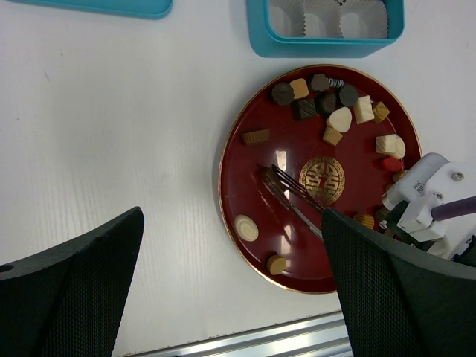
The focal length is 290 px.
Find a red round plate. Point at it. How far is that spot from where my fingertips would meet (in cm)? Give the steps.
Where the fingertips would meet: at (232, 216), depth: about 14.9 cm
Red round plate: at (296, 149), depth: about 38.7 cm
Forward = object depth - fingertip depth = 38.7 - 14.9 = 23.8 cm
Right of the fingertips: about 8.0 cm
Down from the fingertips: about -5.9 cm
Total distance = sqrt(forward^2 + right^2 + down^2) = sqrt(23.8^2 + 8.0^2 + (-5.9)^2) = 25.8 cm
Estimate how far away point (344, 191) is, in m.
0.411
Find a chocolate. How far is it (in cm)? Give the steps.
Location: (281, 92)
Opposite edges: (271, 94), (294, 94)
Span in pixels = 294 - 271 = 23 px
True span: about 2.9 cm
Distance = focal length * true span / span in pixels = 290 * 2.9 / 23 = 36.6 cm
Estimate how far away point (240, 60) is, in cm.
36.4
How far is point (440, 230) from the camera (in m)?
0.153
